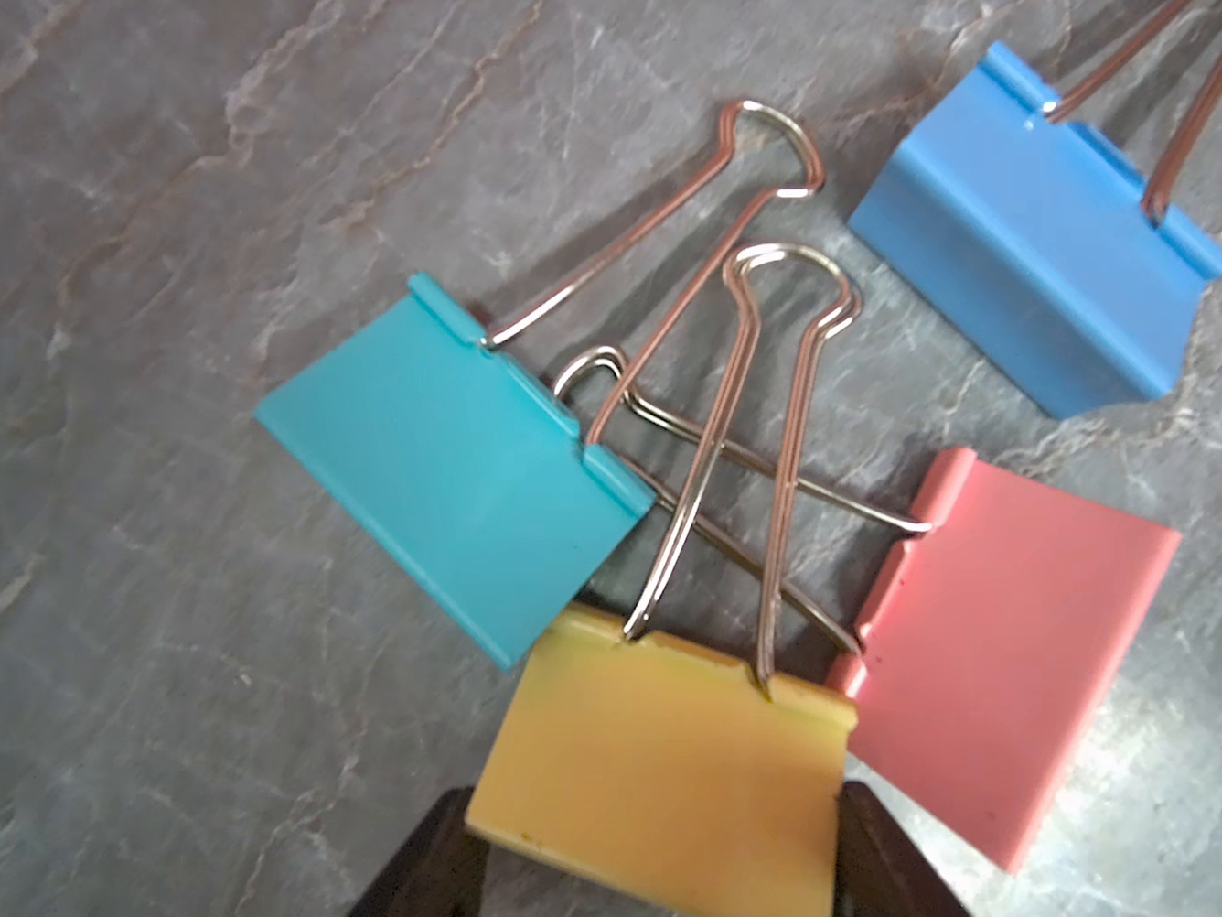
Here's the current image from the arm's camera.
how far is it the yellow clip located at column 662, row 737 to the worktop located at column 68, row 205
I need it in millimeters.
Approximately 141 mm.
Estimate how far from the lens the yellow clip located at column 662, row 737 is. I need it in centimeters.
I'd say 9.2 cm.
